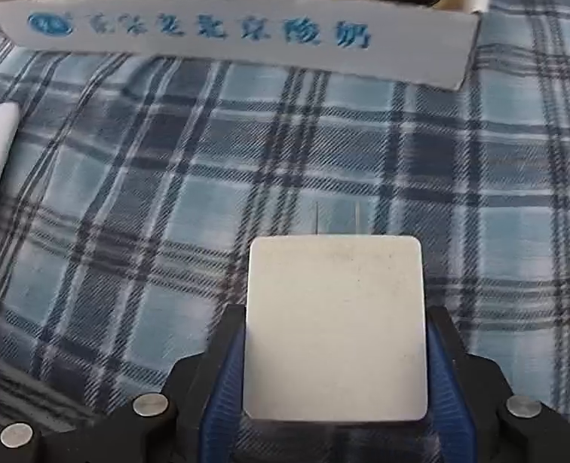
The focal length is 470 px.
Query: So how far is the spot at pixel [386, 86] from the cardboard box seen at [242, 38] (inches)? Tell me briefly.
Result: About 2.3 in apart.
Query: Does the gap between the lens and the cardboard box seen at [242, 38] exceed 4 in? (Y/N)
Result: Y
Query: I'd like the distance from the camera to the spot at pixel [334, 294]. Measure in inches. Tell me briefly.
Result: Close to 4.5 in.
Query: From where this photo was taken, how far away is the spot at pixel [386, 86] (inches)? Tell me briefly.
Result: Close to 6.6 in.
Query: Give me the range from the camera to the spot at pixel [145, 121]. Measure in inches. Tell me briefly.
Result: 7.1 in, roughly.
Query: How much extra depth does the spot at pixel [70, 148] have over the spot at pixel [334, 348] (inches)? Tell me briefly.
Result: Estimated 2.7 in.
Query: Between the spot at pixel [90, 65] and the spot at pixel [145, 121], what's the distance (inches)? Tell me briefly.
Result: Somewhere around 2.2 in.
